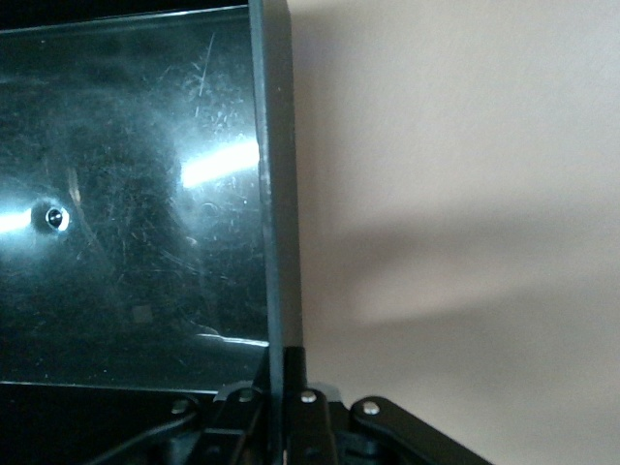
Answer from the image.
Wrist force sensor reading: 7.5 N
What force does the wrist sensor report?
7.5 N

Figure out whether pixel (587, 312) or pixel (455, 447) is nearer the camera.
pixel (455, 447)

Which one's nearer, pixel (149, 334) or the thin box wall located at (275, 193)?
thin box wall located at (275, 193)

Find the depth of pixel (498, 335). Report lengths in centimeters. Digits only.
21.6

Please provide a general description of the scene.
A dark, glossy panel with a raised edge occupies the left side of the view, and bright light reflects from it. A plain, pale surface with soft shadows fills the right side. Black gripper parts with metal fasteners are visible along the bottom.

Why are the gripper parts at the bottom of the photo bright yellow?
The gripper parts are black, not bright yellow.

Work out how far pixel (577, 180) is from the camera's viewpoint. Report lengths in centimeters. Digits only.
20.1

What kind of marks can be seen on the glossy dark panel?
Fine scratches and scuffs

